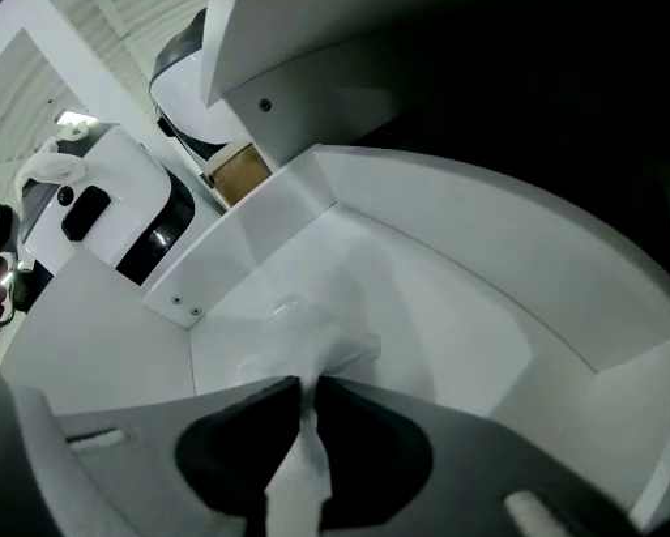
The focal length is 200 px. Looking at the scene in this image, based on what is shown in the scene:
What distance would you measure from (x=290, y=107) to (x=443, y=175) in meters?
0.210

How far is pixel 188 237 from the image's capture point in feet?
1.805

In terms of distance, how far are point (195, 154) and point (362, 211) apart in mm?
696

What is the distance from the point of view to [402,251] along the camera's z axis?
0.640 feet

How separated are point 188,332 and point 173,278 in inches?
3.62

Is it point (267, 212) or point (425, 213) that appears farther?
point (267, 212)

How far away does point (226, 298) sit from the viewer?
252mm

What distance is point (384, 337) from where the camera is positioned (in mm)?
153

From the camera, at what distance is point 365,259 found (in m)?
0.208

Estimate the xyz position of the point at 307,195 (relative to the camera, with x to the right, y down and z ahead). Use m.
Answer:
(-0.036, -0.100, 0.259)

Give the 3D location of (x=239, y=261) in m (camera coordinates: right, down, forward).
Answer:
(-0.129, -0.010, 0.248)

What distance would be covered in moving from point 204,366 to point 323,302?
16.7 cm

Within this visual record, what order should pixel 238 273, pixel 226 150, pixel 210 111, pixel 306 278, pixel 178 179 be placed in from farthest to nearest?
pixel 178 179
pixel 210 111
pixel 226 150
pixel 238 273
pixel 306 278

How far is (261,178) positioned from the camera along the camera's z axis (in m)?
0.335

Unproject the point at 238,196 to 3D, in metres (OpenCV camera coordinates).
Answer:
(-0.177, -0.137, 0.331)

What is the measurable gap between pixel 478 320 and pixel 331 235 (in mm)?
182

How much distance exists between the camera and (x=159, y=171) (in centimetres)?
46.3

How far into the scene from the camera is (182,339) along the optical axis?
0.699ft

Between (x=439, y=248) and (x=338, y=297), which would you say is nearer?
(x=439, y=248)

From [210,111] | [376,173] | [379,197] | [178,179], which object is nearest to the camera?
[376,173]

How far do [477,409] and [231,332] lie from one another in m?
0.249

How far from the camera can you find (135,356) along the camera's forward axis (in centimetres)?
12.6

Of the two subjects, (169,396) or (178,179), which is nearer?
(169,396)
